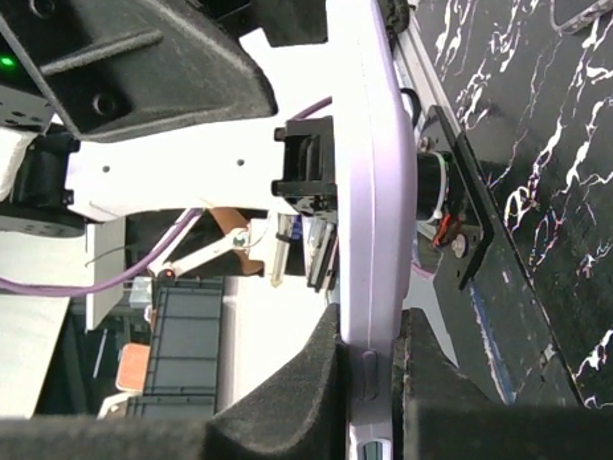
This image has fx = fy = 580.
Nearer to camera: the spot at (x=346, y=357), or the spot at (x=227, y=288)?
the spot at (x=346, y=357)
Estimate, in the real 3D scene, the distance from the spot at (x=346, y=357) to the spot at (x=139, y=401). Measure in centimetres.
around 251.1 centimeters
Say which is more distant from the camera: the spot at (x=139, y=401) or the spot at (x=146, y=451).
the spot at (x=139, y=401)
